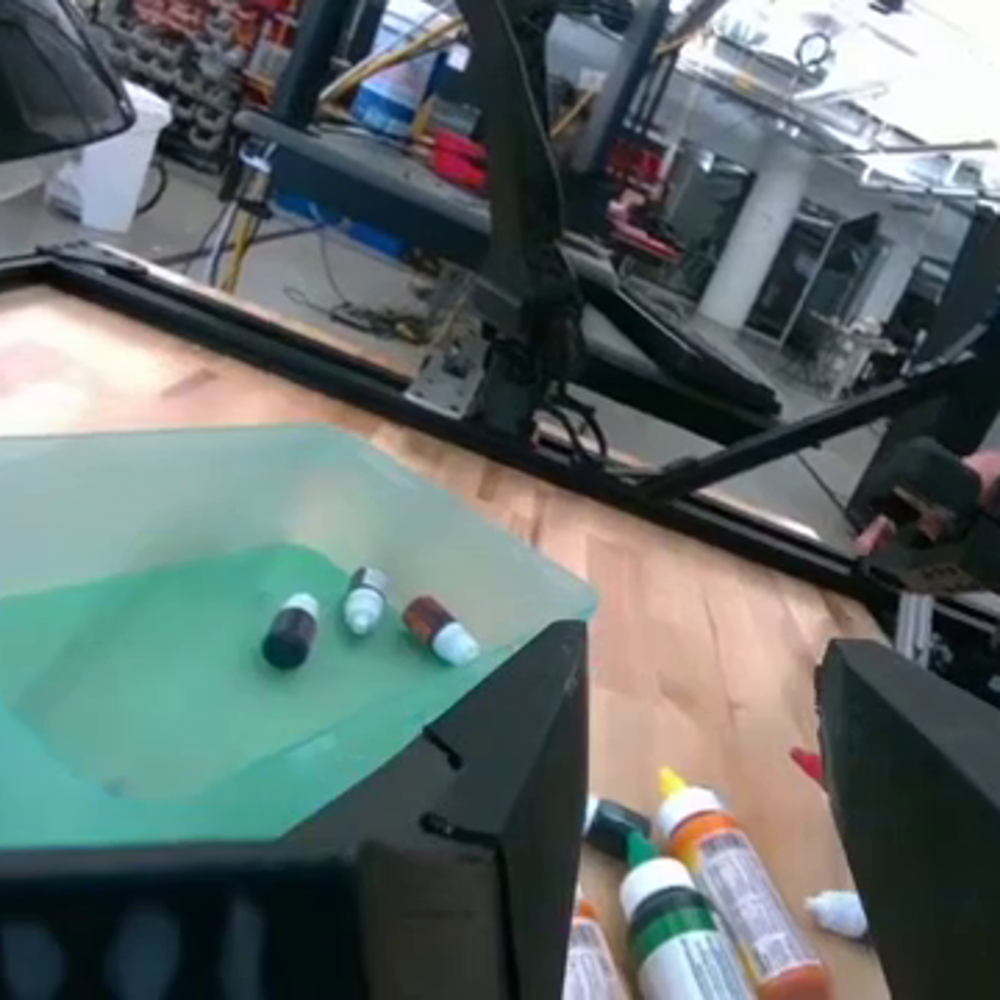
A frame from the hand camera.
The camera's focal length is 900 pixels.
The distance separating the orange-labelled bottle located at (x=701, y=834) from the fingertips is 25.1 centimeters.
